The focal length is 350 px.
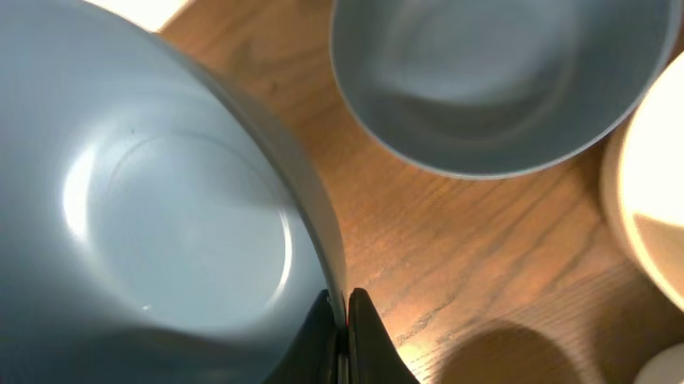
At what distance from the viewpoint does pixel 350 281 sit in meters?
0.27

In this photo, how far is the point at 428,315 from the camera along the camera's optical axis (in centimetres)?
25.1

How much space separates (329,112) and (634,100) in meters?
0.18

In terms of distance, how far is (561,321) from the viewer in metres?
0.23

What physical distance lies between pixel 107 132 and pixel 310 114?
0.527ft

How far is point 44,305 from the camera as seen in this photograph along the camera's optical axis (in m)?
0.14

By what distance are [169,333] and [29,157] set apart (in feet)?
0.29

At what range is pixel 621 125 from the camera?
17.4 centimetres

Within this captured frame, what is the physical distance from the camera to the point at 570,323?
0.740 feet

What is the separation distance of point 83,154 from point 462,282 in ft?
0.76

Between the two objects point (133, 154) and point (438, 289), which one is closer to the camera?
point (133, 154)

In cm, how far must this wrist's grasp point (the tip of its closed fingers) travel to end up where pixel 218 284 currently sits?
6.9

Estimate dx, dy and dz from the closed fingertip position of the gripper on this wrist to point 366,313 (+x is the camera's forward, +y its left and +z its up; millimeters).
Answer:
(-16, -6, 7)

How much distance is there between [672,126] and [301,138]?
0.24 metres

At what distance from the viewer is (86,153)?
5.30 inches

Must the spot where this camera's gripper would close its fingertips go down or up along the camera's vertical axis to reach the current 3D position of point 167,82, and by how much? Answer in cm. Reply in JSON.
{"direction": "up", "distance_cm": 7.2}

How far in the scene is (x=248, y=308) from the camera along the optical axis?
0.469 ft

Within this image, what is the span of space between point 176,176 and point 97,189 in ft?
0.12

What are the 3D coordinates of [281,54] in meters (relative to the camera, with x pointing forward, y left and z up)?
(0.278, 0.046, 0.109)

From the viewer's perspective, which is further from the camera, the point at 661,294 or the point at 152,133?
the point at 661,294

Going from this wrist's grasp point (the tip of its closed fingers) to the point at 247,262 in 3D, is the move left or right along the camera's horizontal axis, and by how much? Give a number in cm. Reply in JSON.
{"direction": "left", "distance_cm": 3.6}

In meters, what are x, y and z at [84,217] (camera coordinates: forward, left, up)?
(0.142, 0.105, -0.011)

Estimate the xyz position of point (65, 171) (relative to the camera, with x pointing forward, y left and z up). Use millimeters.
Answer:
(136, 108, 8)

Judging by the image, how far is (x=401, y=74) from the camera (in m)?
0.25

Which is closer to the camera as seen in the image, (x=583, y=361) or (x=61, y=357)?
(x=61, y=357)
